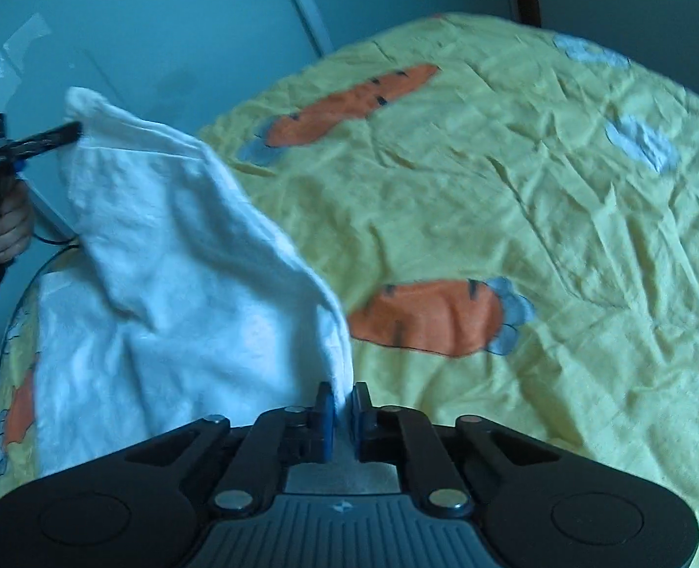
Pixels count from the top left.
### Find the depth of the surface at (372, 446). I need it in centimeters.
8.9 centimetres

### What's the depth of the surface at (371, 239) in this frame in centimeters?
22.0 centimetres

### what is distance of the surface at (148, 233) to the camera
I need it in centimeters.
21.8 centimetres

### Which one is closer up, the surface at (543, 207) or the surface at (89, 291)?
the surface at (543, 207)

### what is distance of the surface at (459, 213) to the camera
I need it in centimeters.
21.1 centimetres

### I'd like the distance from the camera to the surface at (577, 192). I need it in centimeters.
19.1 centimetres

